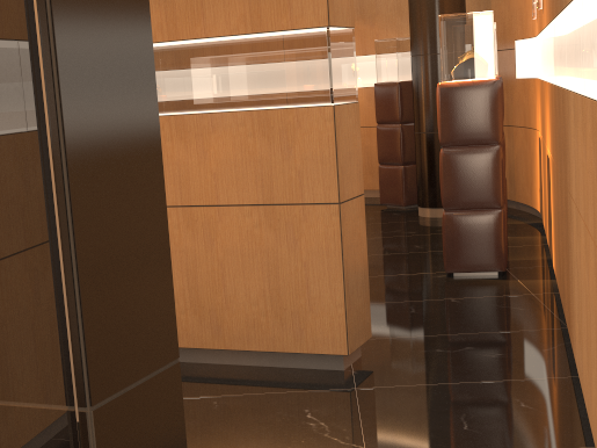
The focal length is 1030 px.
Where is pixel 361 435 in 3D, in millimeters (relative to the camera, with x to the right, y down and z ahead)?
(280, 950, 4606)

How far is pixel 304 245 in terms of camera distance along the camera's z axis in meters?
5.57

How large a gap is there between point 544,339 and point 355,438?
191cm

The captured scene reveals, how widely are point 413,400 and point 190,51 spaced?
7.33 ft

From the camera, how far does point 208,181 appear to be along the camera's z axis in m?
5.73

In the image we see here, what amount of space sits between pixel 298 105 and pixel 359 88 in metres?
8.18

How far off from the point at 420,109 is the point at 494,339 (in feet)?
18.3

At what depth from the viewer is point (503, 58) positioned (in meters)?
11.5

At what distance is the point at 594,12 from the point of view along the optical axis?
140 inches

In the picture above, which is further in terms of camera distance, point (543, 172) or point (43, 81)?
point (543, 172)

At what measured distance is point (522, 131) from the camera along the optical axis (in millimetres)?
11172

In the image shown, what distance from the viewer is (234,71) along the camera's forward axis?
5577 millimetres

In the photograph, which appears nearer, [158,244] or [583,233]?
[158,244]

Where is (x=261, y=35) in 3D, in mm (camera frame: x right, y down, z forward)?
(-199, -1001, 5488)

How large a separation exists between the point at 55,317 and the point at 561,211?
4587mm

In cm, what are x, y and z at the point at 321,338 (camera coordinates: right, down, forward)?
(13, 62, 562)

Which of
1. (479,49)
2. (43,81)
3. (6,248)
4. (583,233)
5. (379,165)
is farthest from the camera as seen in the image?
(379,165)

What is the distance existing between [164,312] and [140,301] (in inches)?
4.5

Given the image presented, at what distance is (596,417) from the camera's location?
3.93 m

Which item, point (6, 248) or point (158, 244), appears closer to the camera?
point (6, 248)

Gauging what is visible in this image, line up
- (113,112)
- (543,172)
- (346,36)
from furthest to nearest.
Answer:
(543,172) → (346,36) → (113,112)

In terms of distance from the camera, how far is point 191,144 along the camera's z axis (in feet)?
18.8

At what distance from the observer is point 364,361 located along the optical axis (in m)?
5.82
